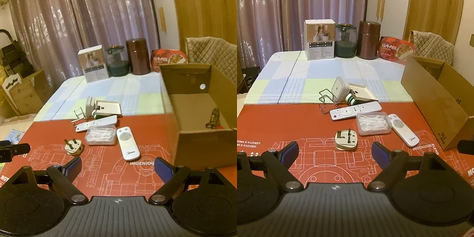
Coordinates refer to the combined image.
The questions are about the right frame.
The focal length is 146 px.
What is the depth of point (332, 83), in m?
0.518
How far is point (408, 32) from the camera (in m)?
0.702
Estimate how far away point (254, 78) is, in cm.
133.6
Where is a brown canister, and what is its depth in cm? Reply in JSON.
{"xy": [368, 40], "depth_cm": 63.8}
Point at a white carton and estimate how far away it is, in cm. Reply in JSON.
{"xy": [319, 39], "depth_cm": 59.9}
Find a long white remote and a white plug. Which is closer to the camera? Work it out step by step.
Long white remote: pixel (355, 110), depth ≈ 39.7 cm
White plug: pixel (346, 140), depth ≈ 31.6 cm
Compare the depths: 31.6 < 39.7
Closer to the camera: white plug
